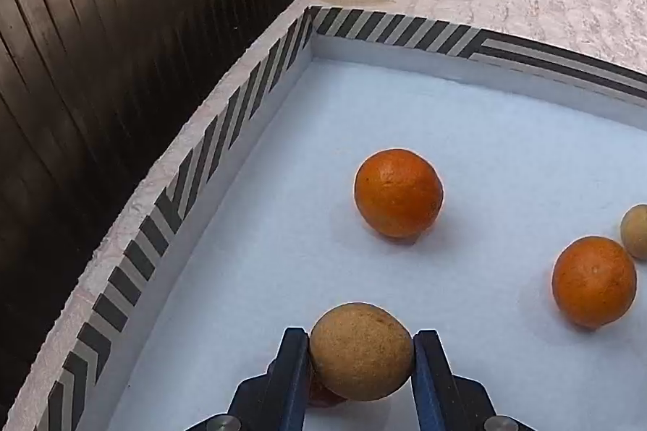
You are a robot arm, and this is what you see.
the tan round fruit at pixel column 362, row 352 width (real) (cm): 2.5
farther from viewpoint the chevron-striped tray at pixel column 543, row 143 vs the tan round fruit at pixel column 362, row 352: chevron-striped tray
